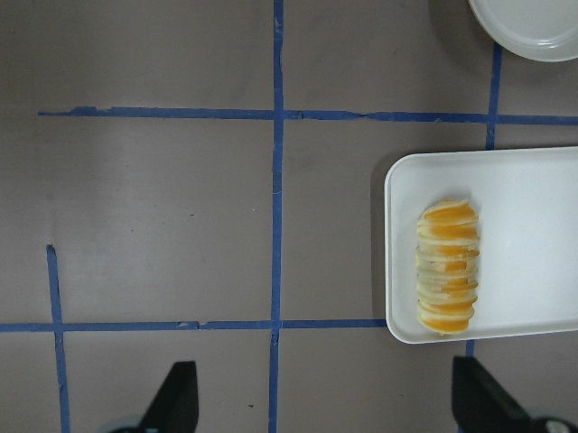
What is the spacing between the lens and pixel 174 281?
1.552 ft

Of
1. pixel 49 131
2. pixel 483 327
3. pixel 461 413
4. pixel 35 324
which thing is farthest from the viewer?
pixel 483 327

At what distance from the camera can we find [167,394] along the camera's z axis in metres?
0.122

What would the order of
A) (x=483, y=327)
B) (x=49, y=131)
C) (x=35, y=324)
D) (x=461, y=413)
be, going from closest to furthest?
(x=461, y=413) → (x=49, y=131) → (x=35, y=324) → (x=483, y=327)

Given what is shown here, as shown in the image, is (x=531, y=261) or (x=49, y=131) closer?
(x=49, y=131)

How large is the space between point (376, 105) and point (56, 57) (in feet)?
1.095

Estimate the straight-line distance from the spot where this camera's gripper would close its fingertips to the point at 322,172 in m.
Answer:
0.322

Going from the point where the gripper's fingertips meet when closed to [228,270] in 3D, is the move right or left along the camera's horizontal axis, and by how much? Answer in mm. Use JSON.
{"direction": "left", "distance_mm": 82}

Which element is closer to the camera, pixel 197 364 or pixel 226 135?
pixel 226 135

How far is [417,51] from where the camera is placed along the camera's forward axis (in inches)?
17.64

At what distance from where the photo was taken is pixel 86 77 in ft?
1.409

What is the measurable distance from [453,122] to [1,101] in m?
0.478

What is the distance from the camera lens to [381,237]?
48.1 centimetres

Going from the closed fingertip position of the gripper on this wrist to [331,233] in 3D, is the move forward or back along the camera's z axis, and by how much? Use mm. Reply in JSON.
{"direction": "forward", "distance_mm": 316}

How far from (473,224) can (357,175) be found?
13.5 cm

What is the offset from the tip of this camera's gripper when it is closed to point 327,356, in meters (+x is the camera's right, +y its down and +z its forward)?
(0.032, 0.109, 0.340)

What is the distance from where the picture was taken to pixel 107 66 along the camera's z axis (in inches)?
16.91

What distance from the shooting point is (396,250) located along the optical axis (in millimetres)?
482

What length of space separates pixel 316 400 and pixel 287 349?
0.076m

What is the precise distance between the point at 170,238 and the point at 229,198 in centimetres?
8.0

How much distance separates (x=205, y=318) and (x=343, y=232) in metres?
0.187

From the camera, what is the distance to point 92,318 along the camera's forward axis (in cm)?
47.4

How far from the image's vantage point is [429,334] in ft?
1.641

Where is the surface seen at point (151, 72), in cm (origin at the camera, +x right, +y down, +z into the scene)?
(-14.4, -14.9, 43.4)

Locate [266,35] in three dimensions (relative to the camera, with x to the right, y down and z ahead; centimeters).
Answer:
(-2.5, -18.8, 43.6)

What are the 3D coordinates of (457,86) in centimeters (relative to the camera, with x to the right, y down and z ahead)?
(18.1, -14.2, 45.7)
